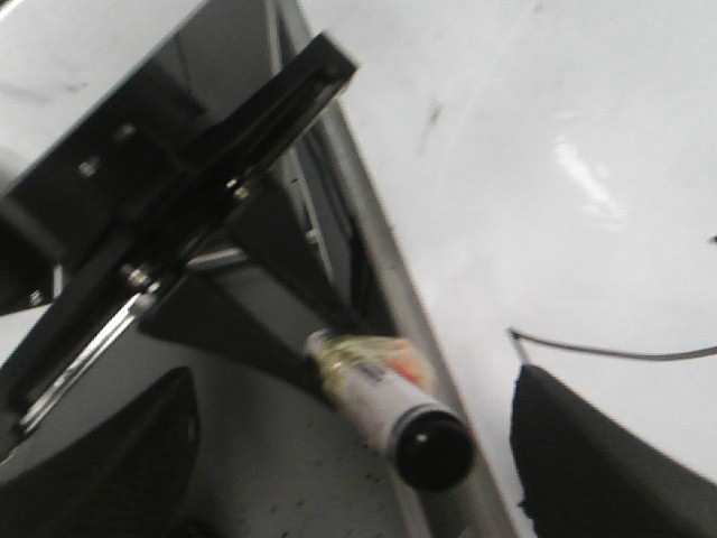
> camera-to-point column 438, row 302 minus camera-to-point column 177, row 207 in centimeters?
~12.6 cm
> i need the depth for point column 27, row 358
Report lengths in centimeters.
~15.8 cm
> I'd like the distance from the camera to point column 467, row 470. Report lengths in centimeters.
~11.1 cm
